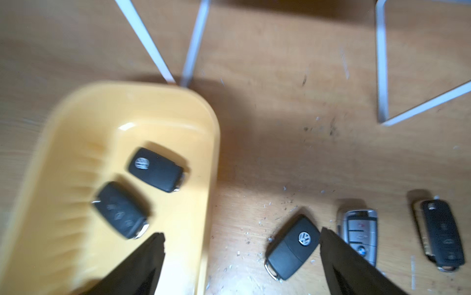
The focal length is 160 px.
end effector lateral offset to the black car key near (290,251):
55 millimetres to the right
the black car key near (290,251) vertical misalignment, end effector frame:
85 millimetres down
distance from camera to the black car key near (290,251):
176 millimetres
